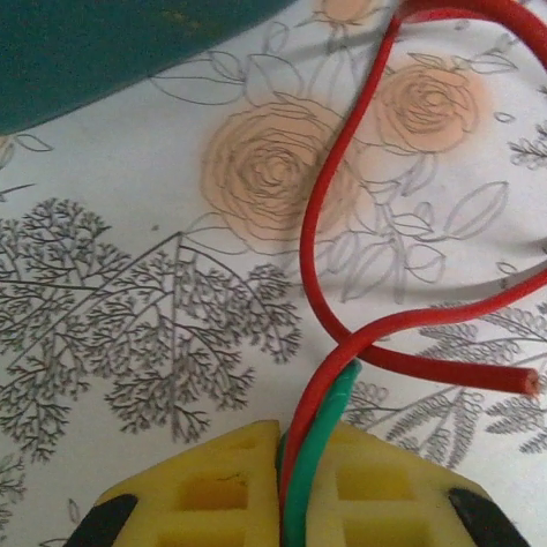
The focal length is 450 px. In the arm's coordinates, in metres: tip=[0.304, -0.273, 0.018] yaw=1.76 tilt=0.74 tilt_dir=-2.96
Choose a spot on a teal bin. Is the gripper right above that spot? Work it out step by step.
Teal bin: pixel (0, 66)
Spot straight below the gripper: (291, 441)
Gap right in the image ≈ -0.056 m
Gap up in the image ≈ 0.072 m
Image right, in the arm's axes = (cos(yaw), sin(yaw)) = (cos(1.76), sin(1.76)) = (-0.188, 0.982)
Image up, in the arm's axes = (-sin(yaw), cos(yaw)) = (-0.982, -0.188)
Move = gap right * image right + gap up * image up = -0.056 * (-0.188, 0.982) + 0.072 * (-0.982, -0.188) = (-0.060, -0.069) m
Target = tip + move = (0.304, -0.273) + (-0.060, -0.069) = (0.244, -0.342) m
Distance to move = sqrt((-0.060)^2 + (-0.069)^2) = 0.091 m
Lined up (within 0.02 m)? 0.091 >= 0.02, so no
